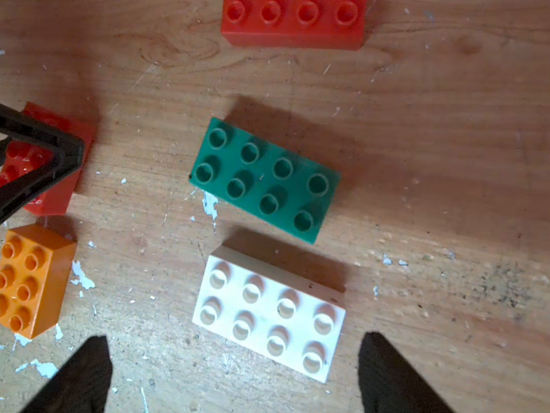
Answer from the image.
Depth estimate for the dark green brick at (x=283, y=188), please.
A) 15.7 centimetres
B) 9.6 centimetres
A) 15.7 centimetres
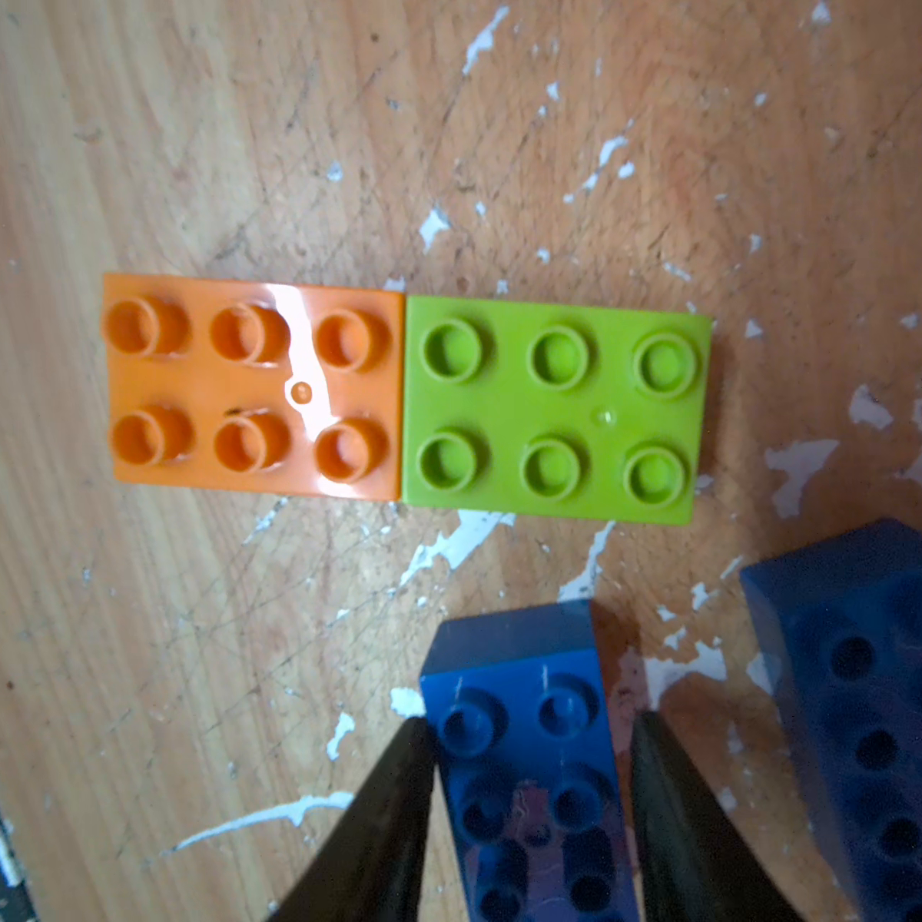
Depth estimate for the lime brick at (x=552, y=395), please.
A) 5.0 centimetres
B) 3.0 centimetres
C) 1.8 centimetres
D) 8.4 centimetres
D) 8.4 centimetres
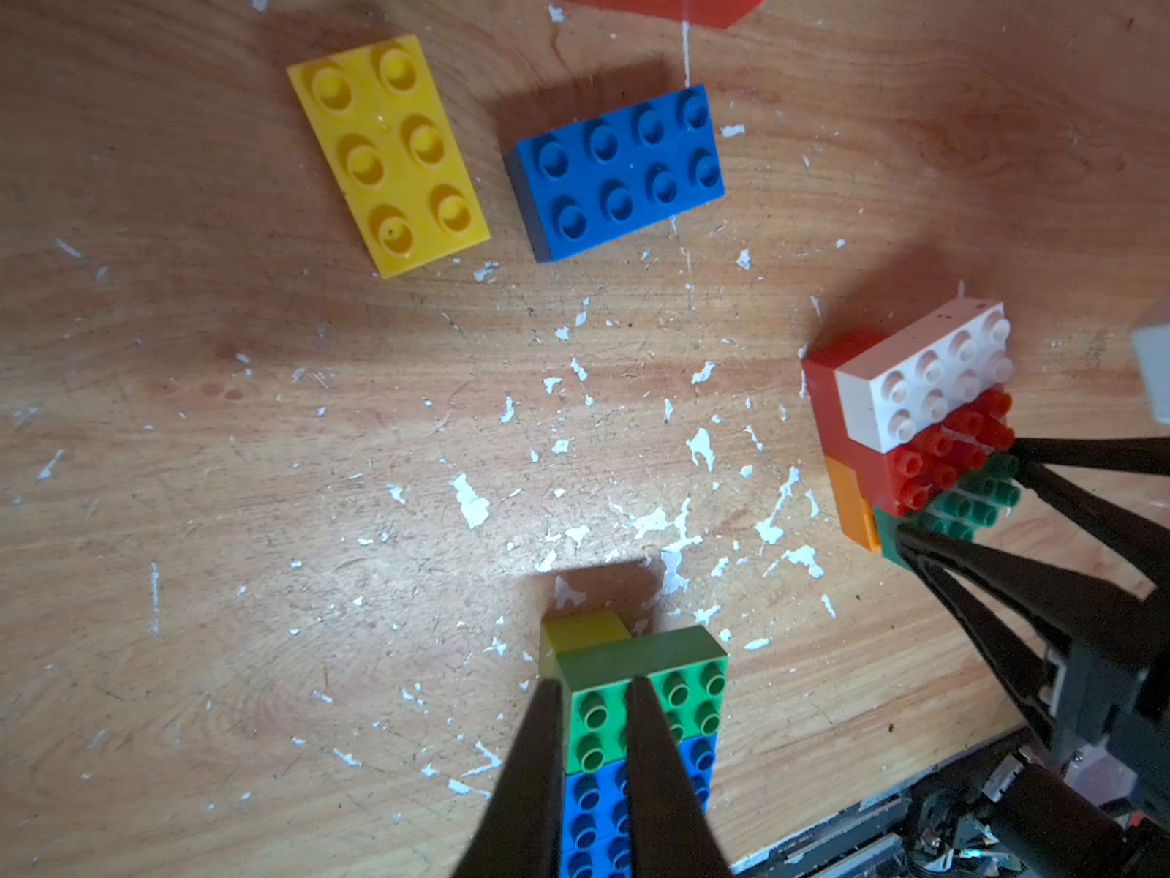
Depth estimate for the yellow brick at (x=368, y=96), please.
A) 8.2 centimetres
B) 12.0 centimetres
B) 12.0 centimetres
